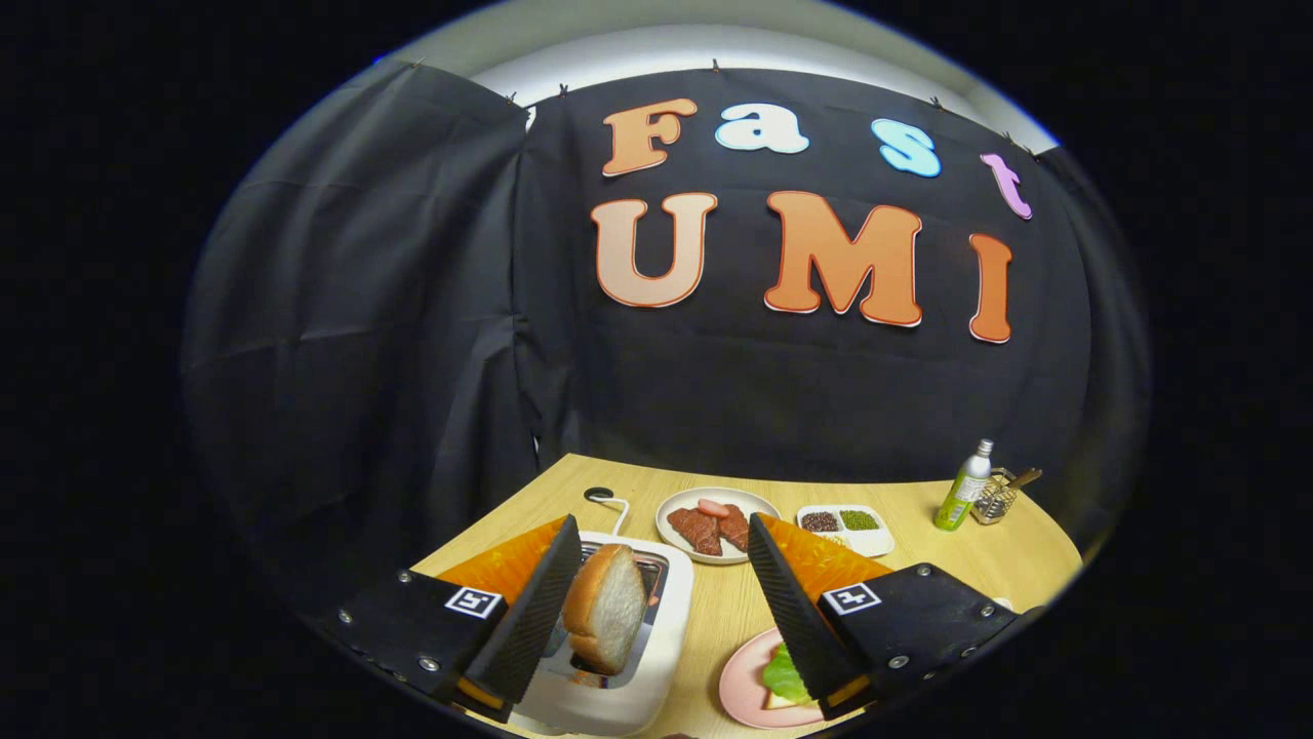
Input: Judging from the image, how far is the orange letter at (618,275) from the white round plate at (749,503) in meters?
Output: 0.678
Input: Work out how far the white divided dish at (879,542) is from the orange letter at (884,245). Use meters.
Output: 0.684
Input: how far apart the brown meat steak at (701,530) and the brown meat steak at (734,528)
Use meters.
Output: 0.061
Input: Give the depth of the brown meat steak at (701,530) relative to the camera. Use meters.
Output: 0.465
